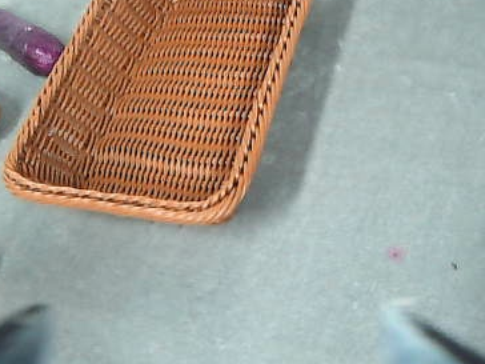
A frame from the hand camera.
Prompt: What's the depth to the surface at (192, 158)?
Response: Looks like 467 mm.

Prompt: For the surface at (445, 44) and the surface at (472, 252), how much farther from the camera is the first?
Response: 93 mm more distance.

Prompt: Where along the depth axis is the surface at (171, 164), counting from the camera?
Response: That's 470 mm.

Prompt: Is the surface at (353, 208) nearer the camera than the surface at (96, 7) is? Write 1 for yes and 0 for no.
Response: 1

